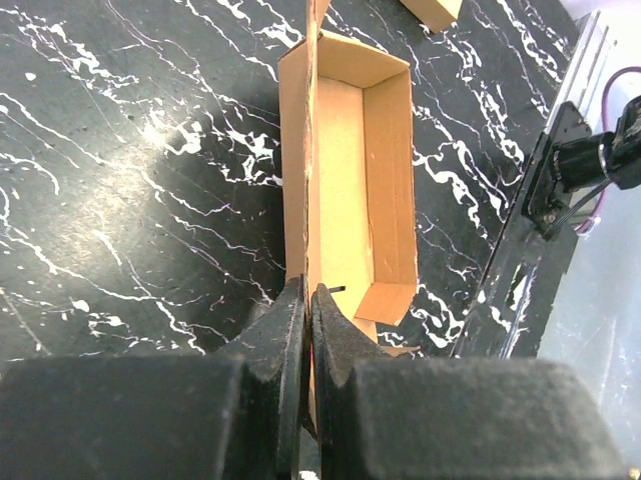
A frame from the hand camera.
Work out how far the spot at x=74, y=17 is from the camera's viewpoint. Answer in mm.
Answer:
It's 257 millimetres away.
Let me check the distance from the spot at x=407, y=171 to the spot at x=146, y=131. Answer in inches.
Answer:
Approximately 7.8 inches.
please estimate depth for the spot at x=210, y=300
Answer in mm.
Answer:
I'd estimate 285 millimetres.
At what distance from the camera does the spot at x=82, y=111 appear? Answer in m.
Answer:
Approximately 0.255 metres.
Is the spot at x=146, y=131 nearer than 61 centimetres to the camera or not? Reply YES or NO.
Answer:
YES.
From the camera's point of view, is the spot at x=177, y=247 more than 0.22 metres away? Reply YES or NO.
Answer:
YES.
